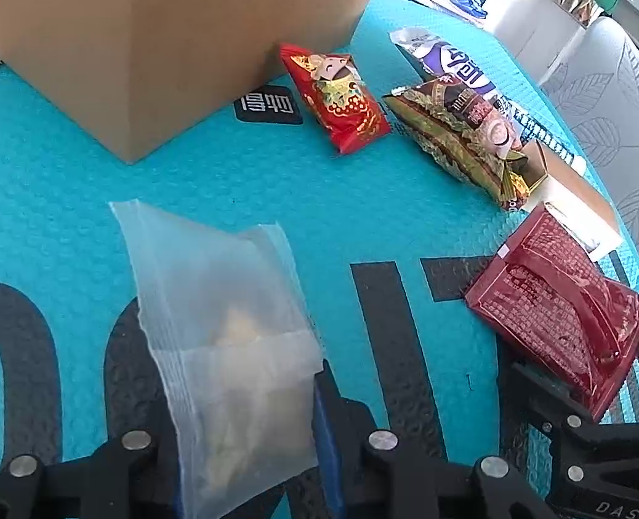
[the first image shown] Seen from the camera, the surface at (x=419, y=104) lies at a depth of 20.1 cm.
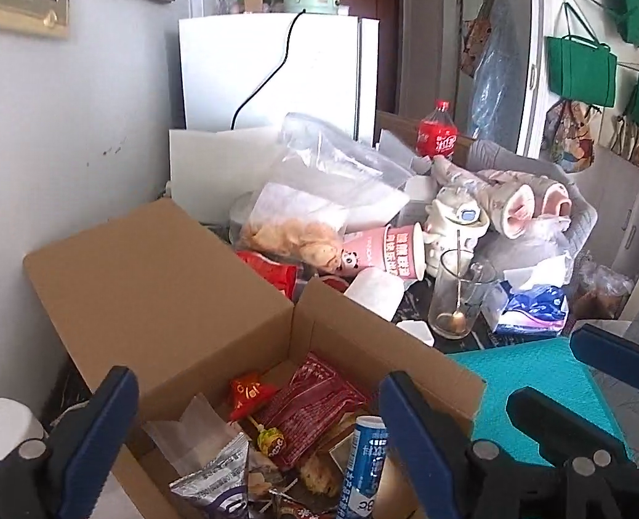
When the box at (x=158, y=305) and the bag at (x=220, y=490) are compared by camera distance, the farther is the box.
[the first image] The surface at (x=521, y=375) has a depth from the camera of 15.4 cm.
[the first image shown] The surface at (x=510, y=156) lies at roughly 20.4 cm from the camera.
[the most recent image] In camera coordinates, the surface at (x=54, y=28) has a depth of 33.3 cm.
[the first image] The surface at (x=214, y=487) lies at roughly 8.3 cm from the camera.
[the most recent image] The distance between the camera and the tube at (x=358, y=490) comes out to 24.5 cm.
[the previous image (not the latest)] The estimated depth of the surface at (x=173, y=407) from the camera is 7.9 cm.
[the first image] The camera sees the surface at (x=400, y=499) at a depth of 6.1 cm.
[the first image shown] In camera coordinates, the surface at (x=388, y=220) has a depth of 18.8 cm.
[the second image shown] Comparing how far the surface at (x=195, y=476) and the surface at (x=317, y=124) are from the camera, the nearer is the surface at (x=195, y=476).
